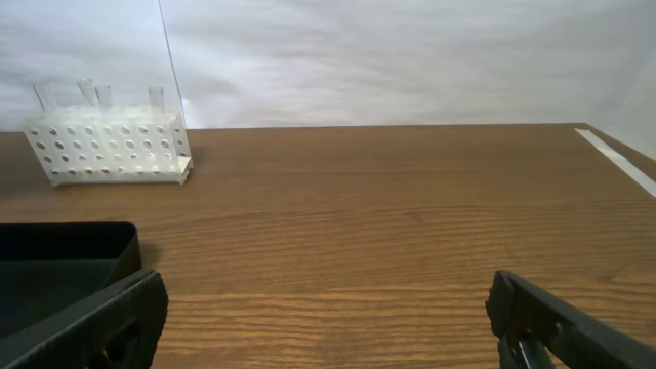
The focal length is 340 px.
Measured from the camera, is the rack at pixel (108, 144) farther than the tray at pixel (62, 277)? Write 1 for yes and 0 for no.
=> 1
